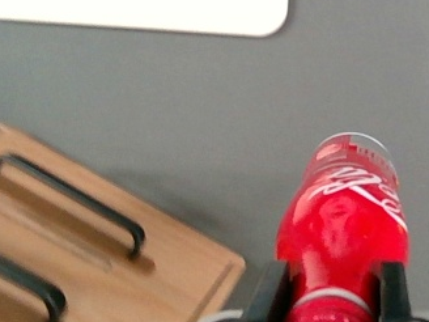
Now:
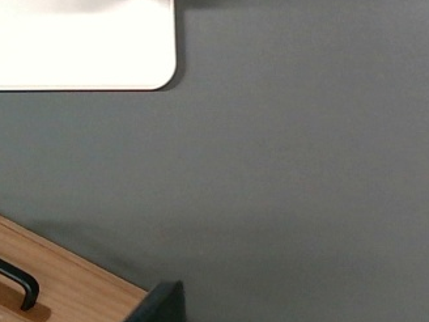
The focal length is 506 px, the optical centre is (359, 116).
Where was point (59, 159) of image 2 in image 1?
[144, 103]
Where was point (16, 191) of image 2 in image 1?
[92, 136]
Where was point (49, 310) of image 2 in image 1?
[152, 262]
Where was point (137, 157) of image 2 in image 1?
[233, 107]
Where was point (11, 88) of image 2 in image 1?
[96, 22]
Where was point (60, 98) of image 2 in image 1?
[152, 38]
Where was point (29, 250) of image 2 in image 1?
[112, 199]
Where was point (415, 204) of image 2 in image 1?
out of view
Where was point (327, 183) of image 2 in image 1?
out of view
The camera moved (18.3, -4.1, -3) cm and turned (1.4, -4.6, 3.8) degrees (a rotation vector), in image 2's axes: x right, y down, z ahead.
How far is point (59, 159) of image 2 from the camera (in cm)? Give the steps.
Match in image 1: (144, 103)
Lens distortion: small
Without the rotation = (144, 103) rotated by (-1.4, 4.6, -3.8) degrees = (190, 128)
Shift in x = 190 - 59 = 131 px
Pixels from centre = 190 - 359 = -169 px
Depth = (focal length · move right - pixels from centre · move ahead) / shift = (506 · 18.3 - (-169) · (-3)) / 131 = (9259.8 - 507) / 131 = 8752.8 / 131 = 66.8 cm
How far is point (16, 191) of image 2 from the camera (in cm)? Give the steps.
Match in image 1: (92, 136)
Lens distortion: too large to triangulate
Depth by eye ≈ 66.4 cm
